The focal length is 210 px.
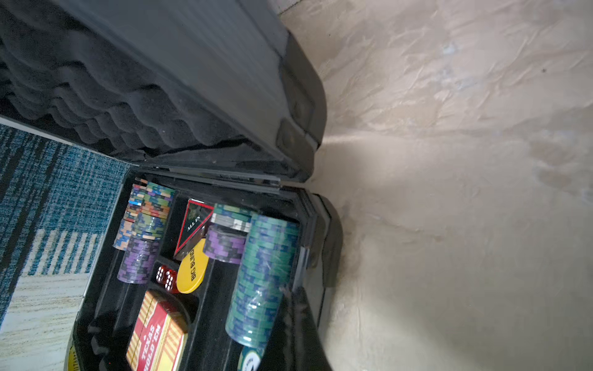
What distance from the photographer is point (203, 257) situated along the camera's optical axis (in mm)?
197

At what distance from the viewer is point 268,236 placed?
13.2 centimetres

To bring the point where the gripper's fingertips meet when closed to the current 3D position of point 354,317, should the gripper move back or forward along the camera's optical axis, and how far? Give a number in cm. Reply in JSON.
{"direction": "forward", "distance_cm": 4.0}

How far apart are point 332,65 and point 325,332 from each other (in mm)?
208

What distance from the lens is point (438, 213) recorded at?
0.407 feet

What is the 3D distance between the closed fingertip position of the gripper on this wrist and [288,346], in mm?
31

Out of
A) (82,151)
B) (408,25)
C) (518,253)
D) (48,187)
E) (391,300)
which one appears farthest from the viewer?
(82,151)

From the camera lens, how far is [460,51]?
13.8 centimetres

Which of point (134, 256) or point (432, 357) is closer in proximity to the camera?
point (432, 357)

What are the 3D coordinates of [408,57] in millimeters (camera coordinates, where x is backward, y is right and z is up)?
(-157, 87, 89)

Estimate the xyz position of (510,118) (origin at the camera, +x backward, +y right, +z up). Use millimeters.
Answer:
(-116, 122, 34)

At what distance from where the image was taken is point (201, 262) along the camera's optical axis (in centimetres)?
19.7

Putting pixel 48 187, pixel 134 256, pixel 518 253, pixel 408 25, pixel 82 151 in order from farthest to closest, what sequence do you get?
pixel 82 151
pixel 48 187
pixel 134 256
pixel 408 25
pixel 518 253

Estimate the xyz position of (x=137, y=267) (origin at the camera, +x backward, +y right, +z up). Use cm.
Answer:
(-24.0, -17.9, -9.0)

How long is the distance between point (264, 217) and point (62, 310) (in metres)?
0.496

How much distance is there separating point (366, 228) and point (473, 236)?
5.7cm

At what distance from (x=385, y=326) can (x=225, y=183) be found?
0.145 m

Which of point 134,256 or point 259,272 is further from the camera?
point 134,256

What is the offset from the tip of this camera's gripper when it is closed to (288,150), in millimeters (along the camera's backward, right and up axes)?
(1, -3, 65)

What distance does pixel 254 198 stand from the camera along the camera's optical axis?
6.21 inches

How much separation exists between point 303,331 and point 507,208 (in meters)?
0.120

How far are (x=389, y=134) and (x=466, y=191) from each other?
0.189 ft

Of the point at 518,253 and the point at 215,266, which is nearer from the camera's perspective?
the point at 518,253

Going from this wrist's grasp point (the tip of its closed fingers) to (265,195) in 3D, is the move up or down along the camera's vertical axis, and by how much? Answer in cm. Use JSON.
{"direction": "up", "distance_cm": 4.3}

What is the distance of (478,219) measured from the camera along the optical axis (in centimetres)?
11.3

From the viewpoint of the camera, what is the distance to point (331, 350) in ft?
0.453

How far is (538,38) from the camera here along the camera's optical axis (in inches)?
4.60
